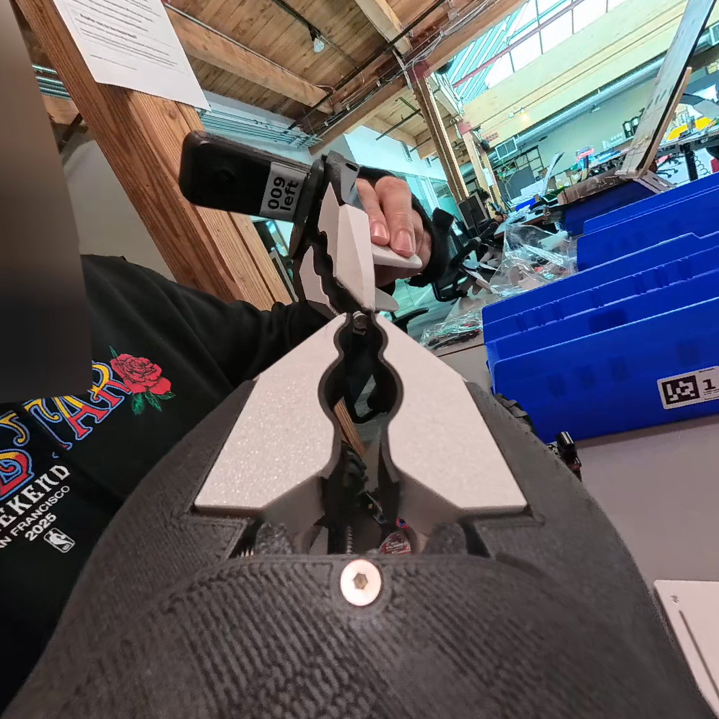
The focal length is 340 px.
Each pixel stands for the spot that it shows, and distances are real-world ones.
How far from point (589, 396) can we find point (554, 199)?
126.45 inches

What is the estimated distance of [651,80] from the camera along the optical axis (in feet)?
14.716

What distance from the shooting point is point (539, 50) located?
4.730 meters

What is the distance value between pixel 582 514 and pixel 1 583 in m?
0.335

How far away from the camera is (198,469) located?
71 mm

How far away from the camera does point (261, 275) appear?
85.5 cm

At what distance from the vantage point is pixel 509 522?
63 mm

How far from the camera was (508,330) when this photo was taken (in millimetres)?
486

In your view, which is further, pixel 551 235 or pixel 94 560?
pixel 551 235

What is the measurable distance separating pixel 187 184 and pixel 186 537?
0.745ft

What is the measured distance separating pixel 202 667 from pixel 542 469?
0.216 feet

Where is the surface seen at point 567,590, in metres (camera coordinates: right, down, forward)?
(0.032, 0.035, 0.054)

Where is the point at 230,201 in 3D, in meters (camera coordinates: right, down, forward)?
(-0.091, -0.113, 0.234)

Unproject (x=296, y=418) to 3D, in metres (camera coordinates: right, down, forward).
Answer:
(-0.015, 0.014, 0.083)

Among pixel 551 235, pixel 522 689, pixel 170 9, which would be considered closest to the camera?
pixel 522 689

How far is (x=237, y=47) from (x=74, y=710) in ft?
15.078

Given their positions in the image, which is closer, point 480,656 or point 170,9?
point 480,656

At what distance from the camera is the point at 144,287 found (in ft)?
1.214

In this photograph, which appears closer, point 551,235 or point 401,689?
point 401,689

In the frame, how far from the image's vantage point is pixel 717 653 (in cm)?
16.0

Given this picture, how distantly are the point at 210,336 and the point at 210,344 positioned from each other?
0.011m

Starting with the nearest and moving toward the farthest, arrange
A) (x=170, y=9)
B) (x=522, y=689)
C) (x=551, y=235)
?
(x=522, y=689)
(x=551, y=235)
(x=170, y=9)

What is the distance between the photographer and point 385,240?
193mm
